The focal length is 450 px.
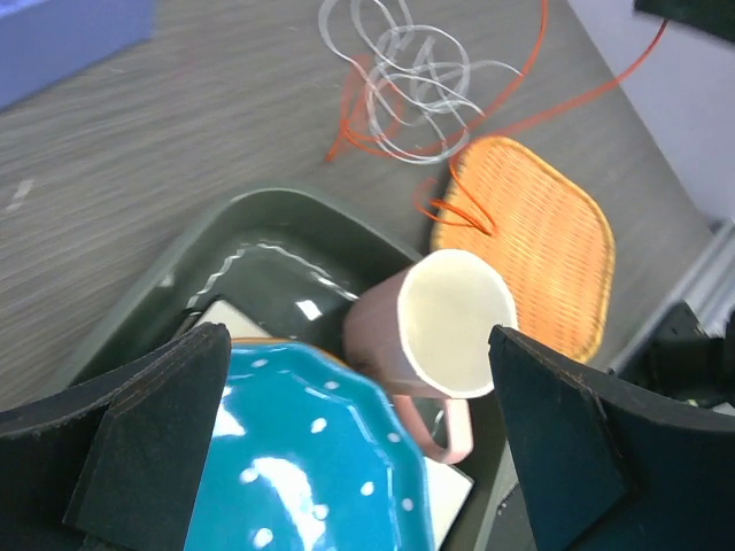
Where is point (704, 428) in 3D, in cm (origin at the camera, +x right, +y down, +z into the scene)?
(4.6, 2.1, 6.1)

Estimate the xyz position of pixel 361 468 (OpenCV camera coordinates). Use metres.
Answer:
(-0.004, 0.109, 0.256)

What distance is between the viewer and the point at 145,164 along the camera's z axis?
0.312 m

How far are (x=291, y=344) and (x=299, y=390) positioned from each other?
2.8 centimetres

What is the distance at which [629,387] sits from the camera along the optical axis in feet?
0.290

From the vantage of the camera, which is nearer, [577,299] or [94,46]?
[94,46]

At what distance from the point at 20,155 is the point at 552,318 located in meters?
0.434

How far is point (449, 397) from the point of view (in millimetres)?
240

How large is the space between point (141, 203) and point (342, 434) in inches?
8.00

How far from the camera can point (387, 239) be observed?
0.307m

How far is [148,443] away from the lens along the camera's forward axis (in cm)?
9.4

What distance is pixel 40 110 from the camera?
0.958 ft

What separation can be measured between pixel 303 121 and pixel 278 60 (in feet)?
0.191

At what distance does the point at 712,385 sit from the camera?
1.357ft

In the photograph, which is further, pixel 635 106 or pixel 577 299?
pixel 635 106

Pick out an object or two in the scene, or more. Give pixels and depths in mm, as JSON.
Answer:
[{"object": "dark tray", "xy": [264, 219], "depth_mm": 306}, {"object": "pink mug", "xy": [419, 333], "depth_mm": 261}, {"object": "teal dotted plate", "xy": [310, 458], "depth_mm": 246}]

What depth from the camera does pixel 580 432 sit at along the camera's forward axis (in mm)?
87

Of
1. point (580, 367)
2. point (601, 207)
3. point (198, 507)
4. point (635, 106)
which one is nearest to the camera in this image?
point (580, 367)
